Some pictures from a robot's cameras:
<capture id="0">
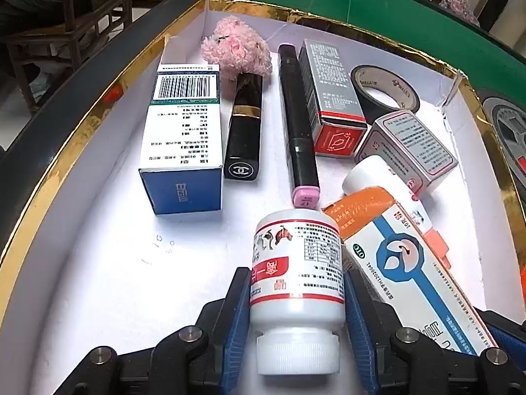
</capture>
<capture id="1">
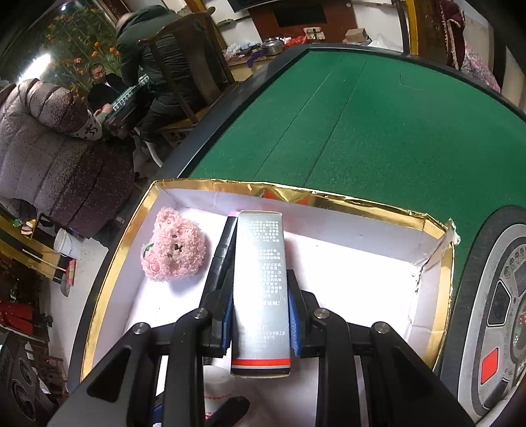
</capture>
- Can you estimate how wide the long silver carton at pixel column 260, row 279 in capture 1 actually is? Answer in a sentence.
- The real-world width of the long silver carton at pixel column 260, row 279 in capture 1 is close to 2.7cm.
